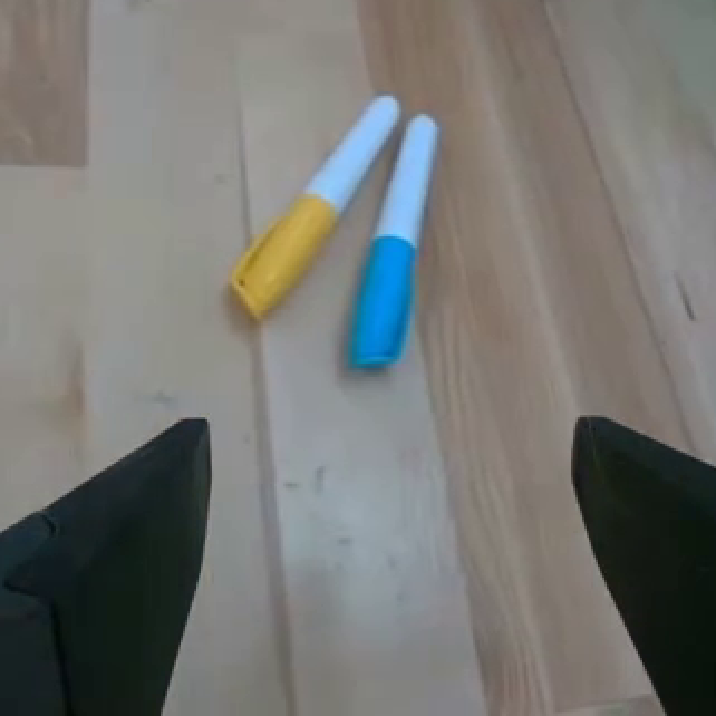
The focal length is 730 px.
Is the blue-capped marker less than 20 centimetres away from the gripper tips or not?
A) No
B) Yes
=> B)
